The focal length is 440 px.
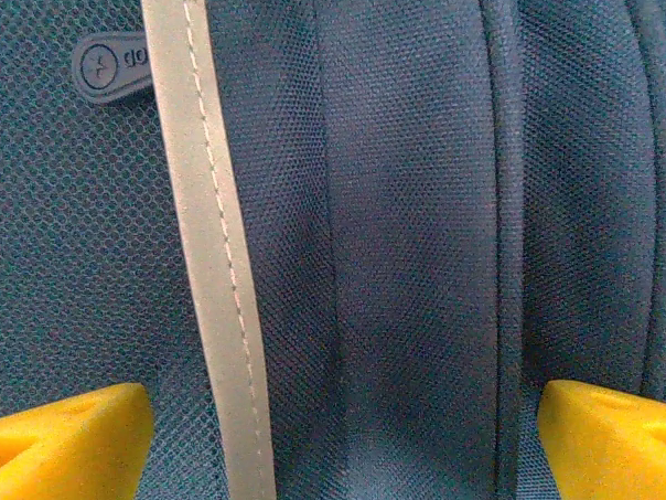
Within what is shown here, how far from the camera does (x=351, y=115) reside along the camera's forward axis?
0.278 ft

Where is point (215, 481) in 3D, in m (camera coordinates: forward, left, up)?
(0.098, 0.026, -0.052)

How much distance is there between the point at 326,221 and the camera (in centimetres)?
9.0

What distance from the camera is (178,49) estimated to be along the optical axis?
68 millimetres

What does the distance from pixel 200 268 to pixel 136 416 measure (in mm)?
41

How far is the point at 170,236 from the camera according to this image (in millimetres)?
91

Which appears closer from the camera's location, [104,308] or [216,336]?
[216,336]

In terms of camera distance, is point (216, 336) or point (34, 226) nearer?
point (216, 336)

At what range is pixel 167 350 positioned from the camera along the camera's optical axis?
9.5cm

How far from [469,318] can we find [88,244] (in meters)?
0.080

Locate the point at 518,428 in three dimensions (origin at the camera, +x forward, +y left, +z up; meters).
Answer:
(0.087, -0.038, -0.036)

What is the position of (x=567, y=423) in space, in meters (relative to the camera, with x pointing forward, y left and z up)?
(0.083, -0.045, -0.033)

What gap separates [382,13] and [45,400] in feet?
0.367

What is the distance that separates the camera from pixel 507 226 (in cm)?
7.8

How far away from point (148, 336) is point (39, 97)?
0.055m

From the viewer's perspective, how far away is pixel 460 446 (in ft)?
0.300

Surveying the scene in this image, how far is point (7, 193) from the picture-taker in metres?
0.093

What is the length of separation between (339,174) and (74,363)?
73 mm

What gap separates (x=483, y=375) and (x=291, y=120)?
2.44 inches

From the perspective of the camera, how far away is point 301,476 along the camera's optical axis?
91mm
